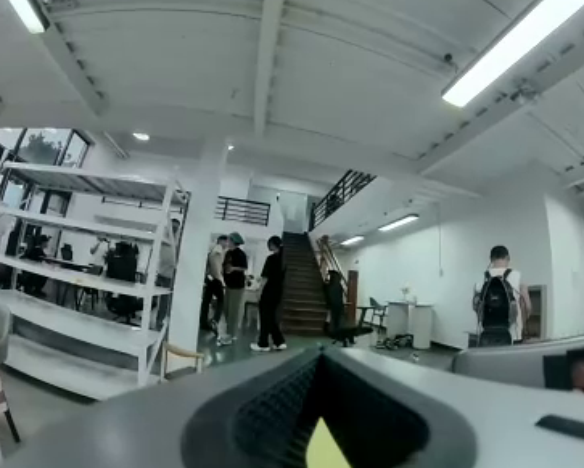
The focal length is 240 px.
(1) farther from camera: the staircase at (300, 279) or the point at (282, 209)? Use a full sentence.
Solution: Comparing the point at (282, 209) and the staircase at (300, 279), the more distant object is the point at (282, 209).
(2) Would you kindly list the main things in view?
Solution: There are several people, a shelving unit, a staircase, railings, a pillar, tables, chairs, a backpack and ceiling lights.
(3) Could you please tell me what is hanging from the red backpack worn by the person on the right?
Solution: The backpack is actually black.
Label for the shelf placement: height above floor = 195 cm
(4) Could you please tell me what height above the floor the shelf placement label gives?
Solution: The label gives a height of 195 cm above the floor.
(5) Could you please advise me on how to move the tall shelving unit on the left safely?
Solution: Please have two people hold its upright posts and keep it level while moving it slowly.
